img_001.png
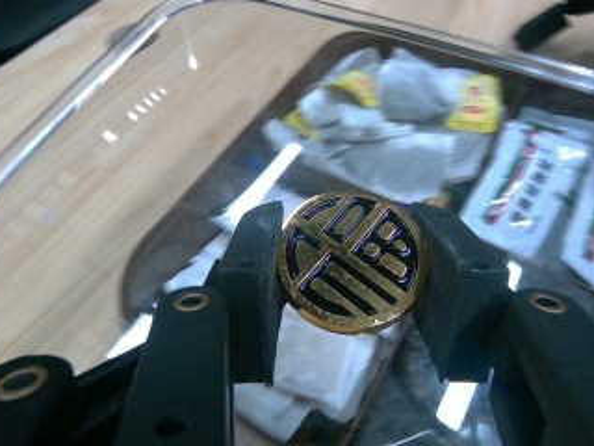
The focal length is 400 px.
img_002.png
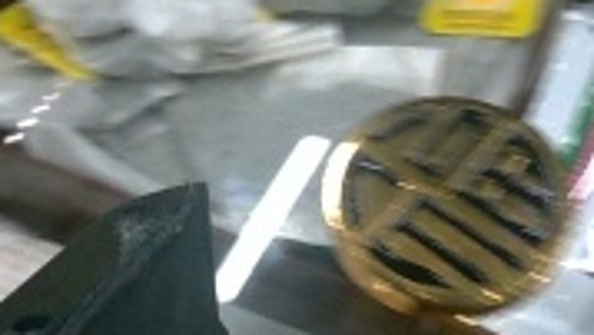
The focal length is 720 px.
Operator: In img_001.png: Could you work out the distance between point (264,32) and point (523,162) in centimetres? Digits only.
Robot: 28.2
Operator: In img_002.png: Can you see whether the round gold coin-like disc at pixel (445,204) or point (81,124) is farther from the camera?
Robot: point (81,124)
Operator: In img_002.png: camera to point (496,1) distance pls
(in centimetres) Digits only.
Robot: 17.5
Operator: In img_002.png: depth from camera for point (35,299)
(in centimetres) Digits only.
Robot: 7.5
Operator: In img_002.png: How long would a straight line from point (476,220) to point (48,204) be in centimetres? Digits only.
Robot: 10.7
